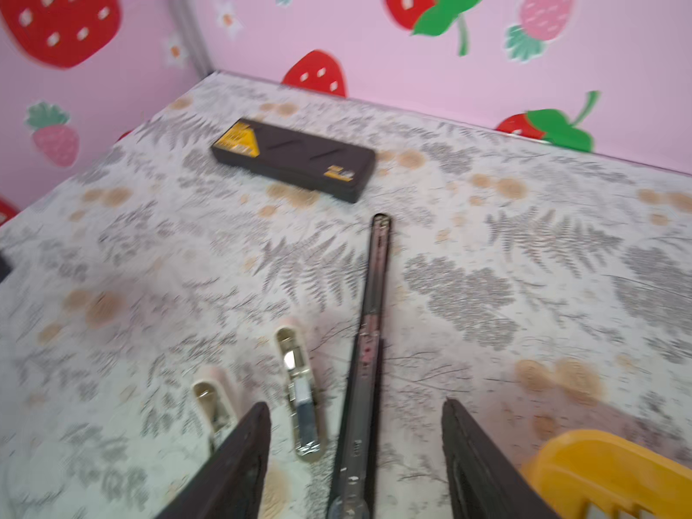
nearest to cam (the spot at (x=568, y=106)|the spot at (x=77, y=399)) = spot at (x=77, y=399)
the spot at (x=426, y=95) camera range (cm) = 51
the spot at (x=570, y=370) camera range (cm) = 27
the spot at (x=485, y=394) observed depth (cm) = 26
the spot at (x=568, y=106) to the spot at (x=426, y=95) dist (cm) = 22
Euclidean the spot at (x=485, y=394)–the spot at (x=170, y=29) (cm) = 81
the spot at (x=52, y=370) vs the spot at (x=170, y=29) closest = spot at (x=52, y=370)
